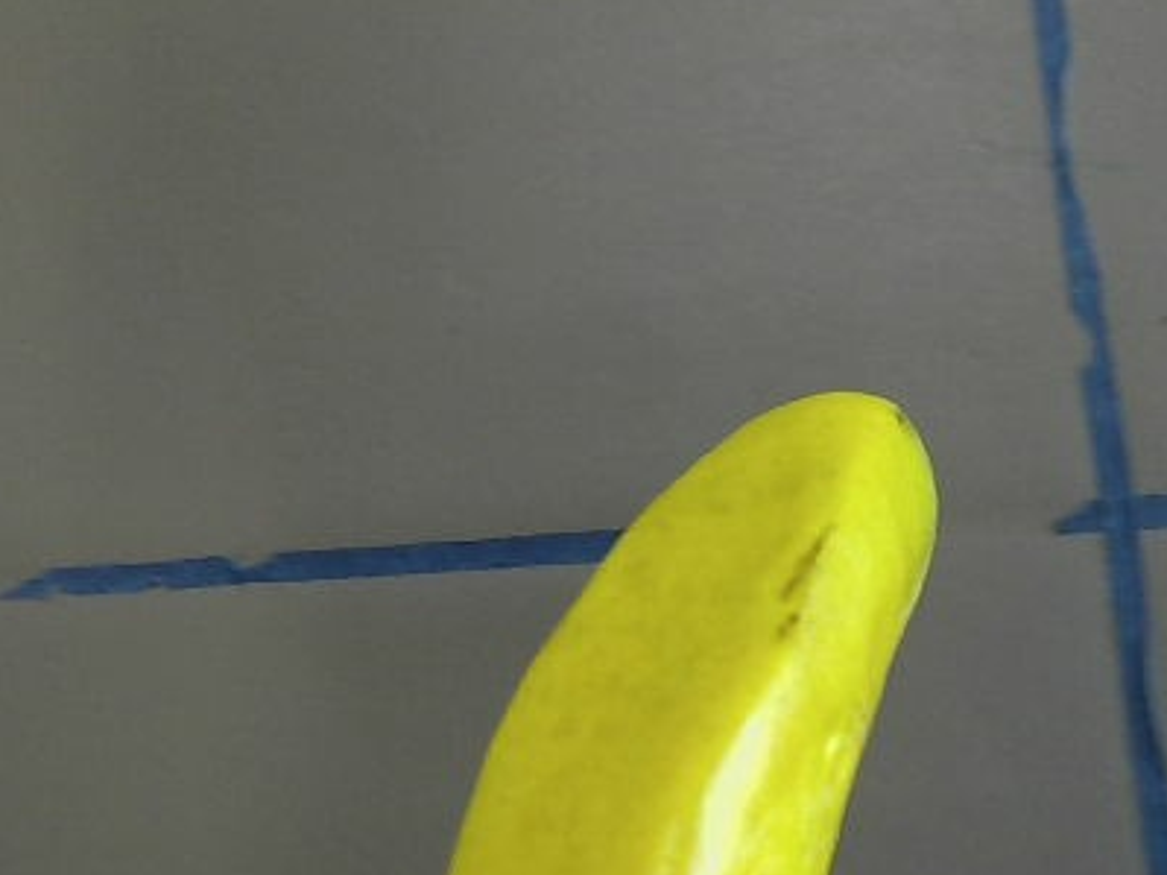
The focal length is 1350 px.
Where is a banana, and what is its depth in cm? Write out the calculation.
Pixel: (653, 820)
Edge pixels: (484, 766), (828, 864)
Span in the image = sqrt((828 - 484)^2 + (864 - 766)^2) = 358 px
True span ≈ 3.8 cm
Depth = focal length * true span / span in the image = 1350 * 3.8 / 358 = 14.3 cm
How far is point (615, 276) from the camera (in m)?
0.435
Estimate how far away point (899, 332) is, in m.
0.416
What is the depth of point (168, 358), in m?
0.459
